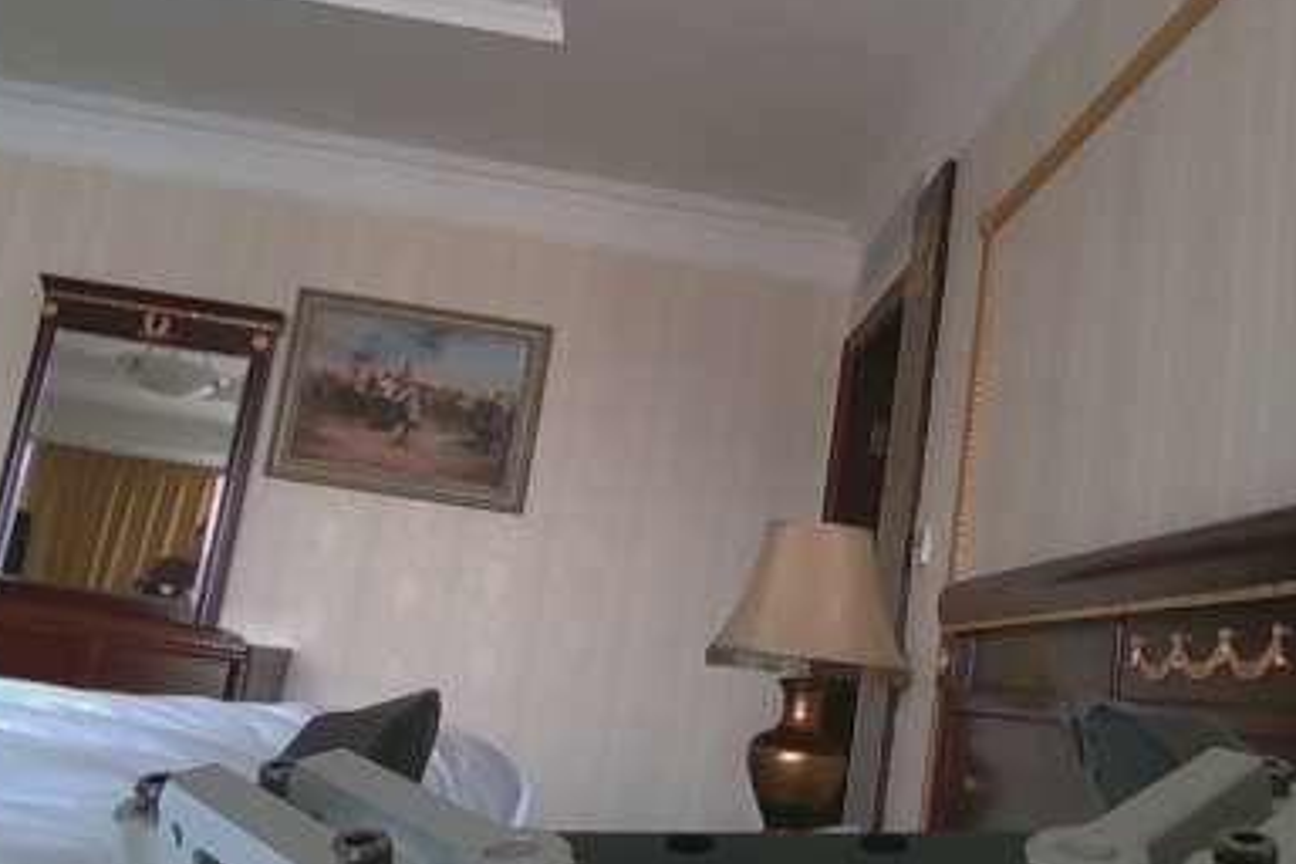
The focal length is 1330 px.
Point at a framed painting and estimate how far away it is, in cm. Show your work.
Location: (403, 403)
Endpoints: (284, 381), (534, 420)
Size in pixels = sqrt((534 - 284)**2 + (420 - 381)**2) = 253 px
Real size ~ 75.8 cm
Depth = focal length * real size / size in pixels = 1330 * 75.8 / 253 = 398.5 cm
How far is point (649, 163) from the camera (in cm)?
397.0
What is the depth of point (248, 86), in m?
3.796
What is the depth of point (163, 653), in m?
3.367
